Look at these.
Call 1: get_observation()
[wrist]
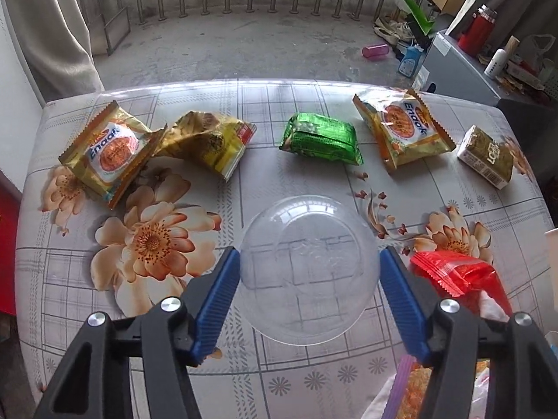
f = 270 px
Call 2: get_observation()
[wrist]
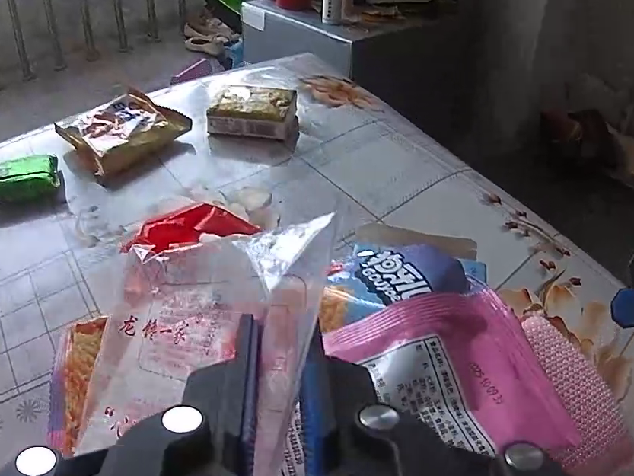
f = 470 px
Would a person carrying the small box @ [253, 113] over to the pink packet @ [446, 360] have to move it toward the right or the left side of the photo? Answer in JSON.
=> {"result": "right"}
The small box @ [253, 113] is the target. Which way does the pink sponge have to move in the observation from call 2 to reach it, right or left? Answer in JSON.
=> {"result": "left"}
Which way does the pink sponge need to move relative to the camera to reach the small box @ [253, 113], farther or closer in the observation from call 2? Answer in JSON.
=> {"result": "farther"}
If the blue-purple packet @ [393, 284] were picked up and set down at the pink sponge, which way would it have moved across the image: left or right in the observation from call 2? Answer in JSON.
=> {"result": "right"}
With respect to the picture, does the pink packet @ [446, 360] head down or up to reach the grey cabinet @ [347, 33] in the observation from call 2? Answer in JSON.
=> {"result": "up"}
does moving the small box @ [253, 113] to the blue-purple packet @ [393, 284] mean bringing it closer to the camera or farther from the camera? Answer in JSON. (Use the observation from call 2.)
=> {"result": "closer"}
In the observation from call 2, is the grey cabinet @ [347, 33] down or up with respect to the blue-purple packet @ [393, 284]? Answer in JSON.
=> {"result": "up"}
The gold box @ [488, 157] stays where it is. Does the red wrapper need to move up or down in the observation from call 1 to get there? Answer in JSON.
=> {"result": "up"}
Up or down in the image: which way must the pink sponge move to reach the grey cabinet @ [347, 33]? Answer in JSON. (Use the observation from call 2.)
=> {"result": "up"}
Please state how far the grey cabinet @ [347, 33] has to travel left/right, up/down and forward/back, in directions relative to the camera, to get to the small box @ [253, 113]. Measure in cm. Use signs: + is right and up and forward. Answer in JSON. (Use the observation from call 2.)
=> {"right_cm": -16.0, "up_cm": -26.1, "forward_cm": -44.0}
